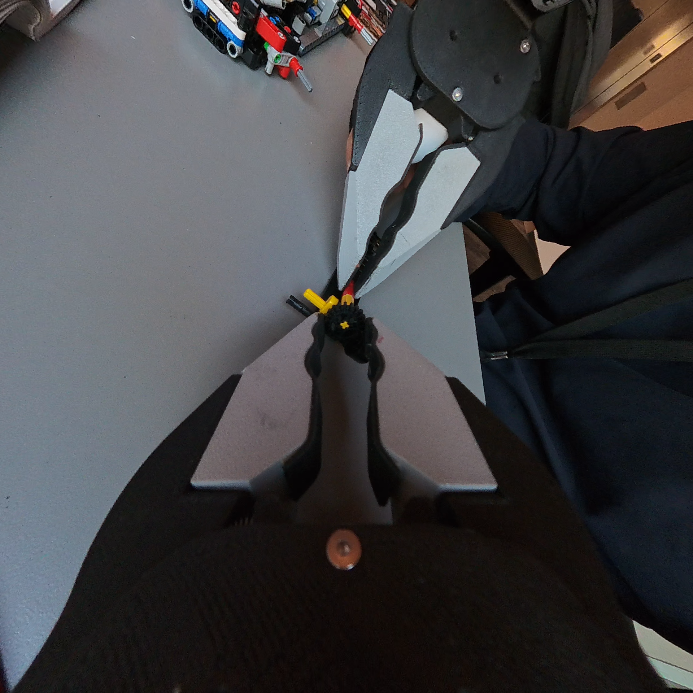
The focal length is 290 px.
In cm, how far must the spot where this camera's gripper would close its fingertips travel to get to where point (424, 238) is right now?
6.9

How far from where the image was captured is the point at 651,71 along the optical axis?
377.9cm

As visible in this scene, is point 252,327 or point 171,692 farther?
point 252,327

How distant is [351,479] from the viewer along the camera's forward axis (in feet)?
0.498

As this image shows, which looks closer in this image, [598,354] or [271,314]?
[271,314]

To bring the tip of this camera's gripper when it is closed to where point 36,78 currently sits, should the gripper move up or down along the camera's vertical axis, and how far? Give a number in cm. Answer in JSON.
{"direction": "up", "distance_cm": 10.0}

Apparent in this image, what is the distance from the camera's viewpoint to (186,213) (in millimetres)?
146

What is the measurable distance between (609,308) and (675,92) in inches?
229.81

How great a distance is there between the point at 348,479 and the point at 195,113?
8.80 inches

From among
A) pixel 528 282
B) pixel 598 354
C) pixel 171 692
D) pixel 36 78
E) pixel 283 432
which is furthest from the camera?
pixel 528 282

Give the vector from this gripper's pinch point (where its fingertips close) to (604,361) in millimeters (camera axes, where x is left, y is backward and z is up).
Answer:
(-212, -86, -27)

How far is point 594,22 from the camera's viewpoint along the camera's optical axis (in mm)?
860

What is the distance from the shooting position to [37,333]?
0.100 metres

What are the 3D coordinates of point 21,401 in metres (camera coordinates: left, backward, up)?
(0.103, -0.092, -0.018)

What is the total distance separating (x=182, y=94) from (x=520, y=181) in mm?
353

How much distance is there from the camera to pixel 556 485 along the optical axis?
0.064 metres

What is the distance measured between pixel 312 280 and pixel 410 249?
0.202 feet

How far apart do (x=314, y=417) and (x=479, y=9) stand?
7.93 inches

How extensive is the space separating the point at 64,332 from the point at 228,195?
0.106 m

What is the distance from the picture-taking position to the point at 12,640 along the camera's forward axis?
0.077m

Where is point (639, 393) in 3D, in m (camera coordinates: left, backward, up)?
(-0.219, -0.217, -0.035)

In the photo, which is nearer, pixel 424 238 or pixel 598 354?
pixel 424 238

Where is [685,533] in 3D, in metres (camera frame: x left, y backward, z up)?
(-0.217, -0.186, -0.119)

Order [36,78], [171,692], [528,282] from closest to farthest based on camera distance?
[171,692] < [36,78] < [528,282]

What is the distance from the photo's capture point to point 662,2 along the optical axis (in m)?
3.603

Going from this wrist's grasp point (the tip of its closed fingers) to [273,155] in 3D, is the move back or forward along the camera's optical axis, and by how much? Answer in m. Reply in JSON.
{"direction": "forward", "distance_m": 0.043}

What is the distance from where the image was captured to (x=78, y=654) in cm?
4.2
